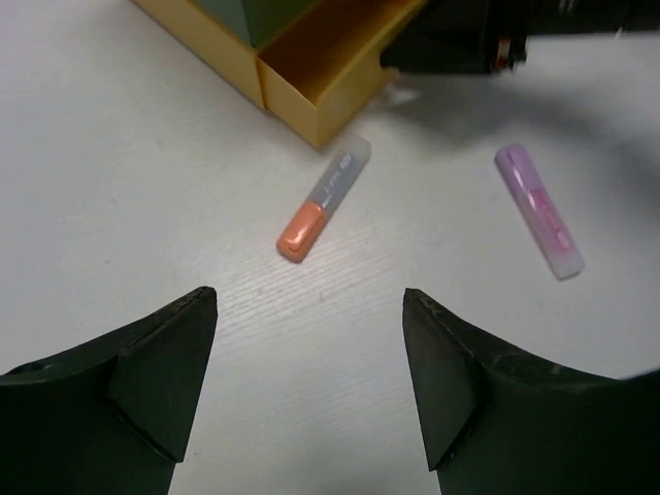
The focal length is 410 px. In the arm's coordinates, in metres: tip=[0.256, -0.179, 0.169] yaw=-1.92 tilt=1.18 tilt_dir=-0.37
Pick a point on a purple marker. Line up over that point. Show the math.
Purple marker: pixel (538, 212)
Going straight down, the gripper lands at: (306, 335)
Gap right in the picture ≈ 0.187 m
Gap up in the picture ≈ 0.096 m
Picture right, in the arm's axes = (cos(yaw), sin(yaw)) = (cos(-1.92), sin(-1.92)) = (-0.342, -0.940)
Picture up, in the arm's axes = (-sin(yaw), cos(yaw)) = (0.940, -0.342)
Move = gap right × picture right + gap up × picture up = 0.187 × (-0.342, -0.940) + 0.096 × (0.940, -0.342) = (0.026, -0.209) m
Target = tip + move = (0.256, -0.179) + (0.026, -0.209) = (0.282, -0.388) m
Length of the move = √(0.026² + (-0.209)²) = 0.211 m
Lined up before the move (within 0.02 m)? 0.211 ≥ 0.02, so no
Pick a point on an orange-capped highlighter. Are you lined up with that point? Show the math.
Orange-capped highlighter: pixel (323, 201)
Going straight down, the gripper lands at: (306, 335)
Gap right in the picture ≈ 0.012 m
Gap up in the picture ≈ 0.103 m
Picture right, in the arm's axes = (cos(yaw), sin(yaw)) = (cos(-1.92), sin(-1.92)) = (-0.342, -0.940)
Picture up, in the arm's axes = (-sin(yaw), cos(yaw)) = (0.940, -0.342)
Move = gap right × picture right + gap up × picture up = 0.012 × (-0.342, -0.940) + 0.103 × (0.940, -0.342) = (0.093, -0.047) m
Target = tip + move = (0.256, -0.179) + (0.093, -0.047) = (0.349, -0.226) m
Length of the move = √(0.093² + (-0.047)²) = 0.104 m
Lined up (within 0.02 m)? 0.104 ≥ 0.02, so no
